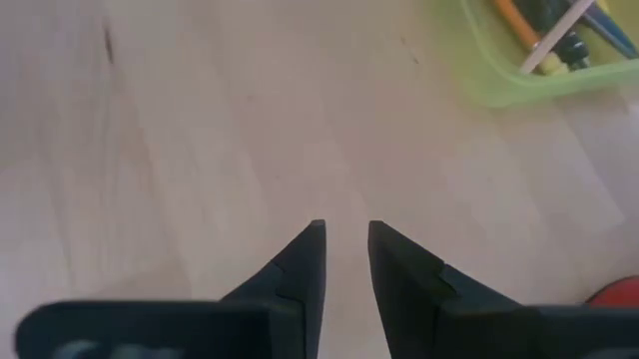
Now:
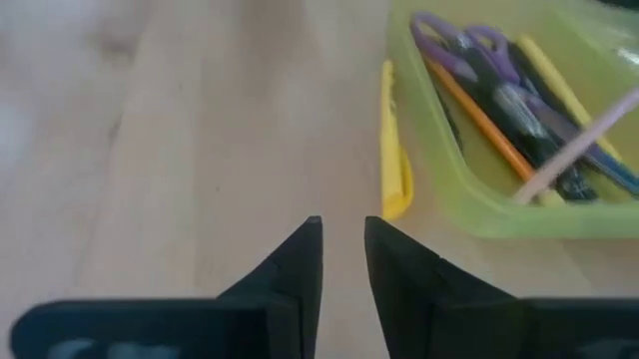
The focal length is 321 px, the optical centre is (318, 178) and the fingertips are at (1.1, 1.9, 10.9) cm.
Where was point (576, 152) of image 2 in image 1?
[577, 16]
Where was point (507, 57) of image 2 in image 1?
out of view
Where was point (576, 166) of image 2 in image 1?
[574, 26]
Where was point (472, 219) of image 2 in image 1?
[487, 91]
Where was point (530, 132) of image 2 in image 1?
out of view
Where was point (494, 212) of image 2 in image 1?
[508, 84]
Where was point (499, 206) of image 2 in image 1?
[514, 78]
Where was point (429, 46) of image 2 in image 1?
out of view
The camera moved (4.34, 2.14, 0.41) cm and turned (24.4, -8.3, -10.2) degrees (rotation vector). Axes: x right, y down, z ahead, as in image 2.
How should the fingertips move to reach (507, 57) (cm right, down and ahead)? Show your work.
Same point in image 1: out of view, so can't triangulate
Depth by eye ≈ 24.2 cm
Right of the camera ≈ 14.4 cm
Down from the camera ≈ -9.3 cm
Offset = (right, down, depth) - fingertips = (14.4, -9.3, 24.2) - (1.1, 1.9, 10.9) = (13.3, -11.2, 13.3) cm
Between the fingers? no
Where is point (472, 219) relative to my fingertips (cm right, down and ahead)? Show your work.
Same point in image 1: (487, 91)
Lens distortion: small
Without the rotation = (487, 91) rotated by (-24.4, 8.3, 10.2) degrees = (553, 267)
Shift in x = 553 - 472 = 81 px
Pixels from centre = 553 - 318 = 235 px
Depth = (focal length * move right - pixels from centre * move ahead) / shift = (321 * 4.34 - 235 * 0.41) / 81 = (1393.14 - 96.35) / 81 = 1296.79 / 81 = 16.0 cm
Right of the camera = (x - centre x) * depth / focal length = (472 - 318) * 16.0 / 321 = 7.7 cm
Down from the camera = (y - centre y) * depth / focal length = (219 - 178) * 16.0 / 321 = 2.0 cm
Offset = (right, down, depth) - fingertips = (7.7, 2.0, 16.0) - (1.1, 1.9, 10.9) = (6.6, 0.1, 5.1) cm
Between the fingers? no
